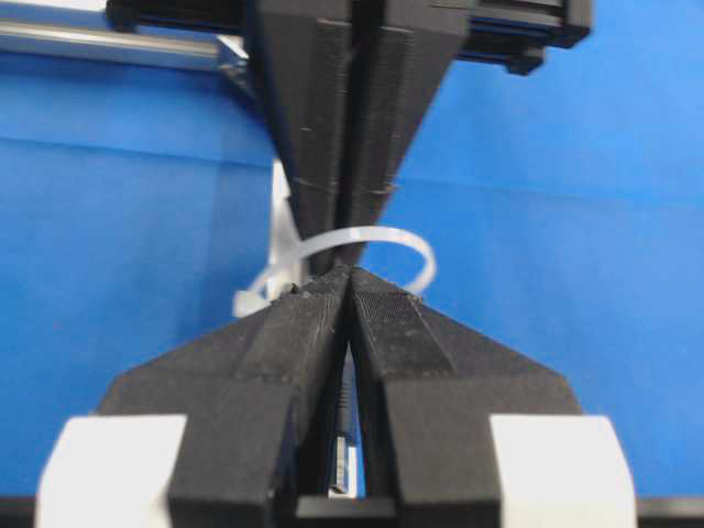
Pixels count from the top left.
> What's the 3D distance the spot at pixel [625, 250] to the spot at pixel [241, 87], in inches?
7.5 inches
> Between the spot at pixel [534, 498] and the spot at pixel [662, 168], which is at greater depth?
the spot at pixel [662, 168]
> What is the distance between the spot at pixel [100, 164] and the spot at pixel [657, 216], measured point to point, in inches?
9.9 inches
> Looking at this photo, what's the depth of the spot at pixel [657, 216], in inches?
12.9 inches
> need distance the spot at pixel [662, 168] to the spot at pixel [605, 334]
Use inches.
4.6 inches
> the depth at the spot at pixel [625, 250], in inches?
12.2 inches
> Which sits further from the lens, the spot at pixel [605, 334] or the spot at pixel [241, 87]?
the spot at pixel [241, 87]
